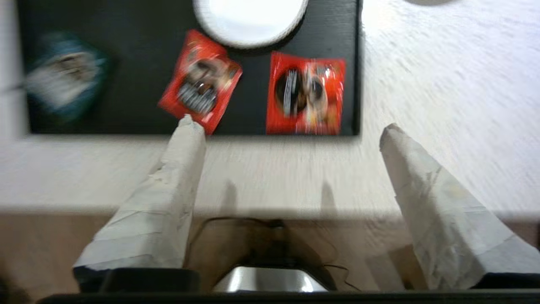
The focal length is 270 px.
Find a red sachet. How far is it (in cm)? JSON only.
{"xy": [199, 90], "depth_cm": 26.5}
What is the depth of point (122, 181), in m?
0.308
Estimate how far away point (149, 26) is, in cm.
27.5
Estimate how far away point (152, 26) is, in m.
0.275
